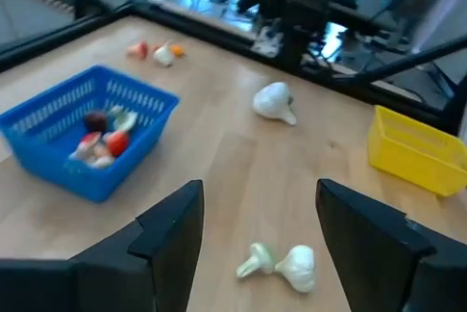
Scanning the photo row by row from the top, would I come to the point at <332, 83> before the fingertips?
yes
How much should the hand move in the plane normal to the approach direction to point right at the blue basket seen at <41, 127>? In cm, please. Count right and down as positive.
(-20.1, +3.5)
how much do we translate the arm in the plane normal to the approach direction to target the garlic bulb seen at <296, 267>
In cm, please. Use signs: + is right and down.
(+4.6, +13.6)
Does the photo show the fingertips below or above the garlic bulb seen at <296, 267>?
above
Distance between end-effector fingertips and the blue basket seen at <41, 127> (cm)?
28.7
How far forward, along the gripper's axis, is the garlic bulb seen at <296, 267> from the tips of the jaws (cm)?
12.1
